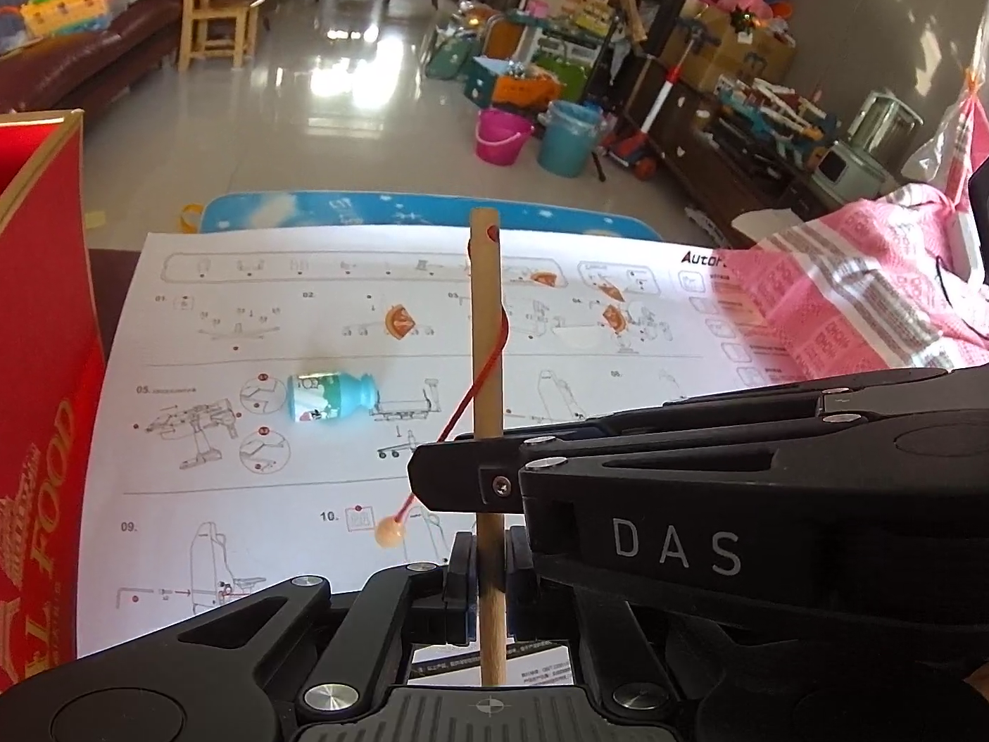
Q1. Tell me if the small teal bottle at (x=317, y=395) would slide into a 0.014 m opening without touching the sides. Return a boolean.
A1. false

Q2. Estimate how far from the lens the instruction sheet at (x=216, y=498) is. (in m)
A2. 0.305

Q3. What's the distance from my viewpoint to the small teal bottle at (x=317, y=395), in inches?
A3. 13.5

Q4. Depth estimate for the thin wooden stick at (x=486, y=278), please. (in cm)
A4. 13.8

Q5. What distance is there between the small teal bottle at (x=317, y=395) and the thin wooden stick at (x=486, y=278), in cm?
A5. 23.5

